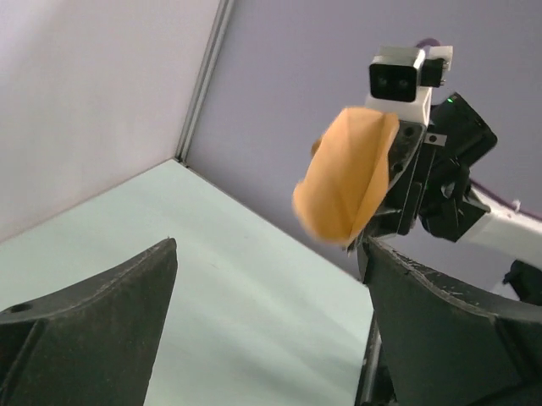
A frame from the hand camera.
(1) What's the distance from my viewpoint to the spot at pixel (235, 260)?
Solution: The camera sees the spot at pixel (235, 260) at a depth of 78.6 centimetres.
(2) From the camera, how far is the spot at pixel (167, 91)?
Solution: Looking through the camera, the spot at pixel (167, 91) is about 79.7 centimetres away.
(3) Could you estimate how far the metal frame post at (203, 80) is from the camera?
Solution: The photo places the metal frame post at (203, 80) at a depth of 89.0 centimetres.
(4) I need to know which of the spot at pixel (221, 386) and the filter at (345, 174) is farther from the camera.
Solution: Between the filter at (345, 174) and the spot at pixel (221, 386), the one that lies farther from the camera is the spot at pixel (221, 386).
(5) Estimate the camera's range to the spot at pixel (167, 211).
Solution: The depth of the spot at pixel (167, 211) is 81.5 centimetres.
(6) Are the camera and the spot at pixel (134, 375) less than 20 centimetres apart?
Solution: Yes
(7) Length of the straight line joining the filter at (345, 174) and the metal frame post at (203, 80)?
Solution: The filter at (345, 174) and the metal frame post at (203, 80) sit about 80.2 centimetres from each other.
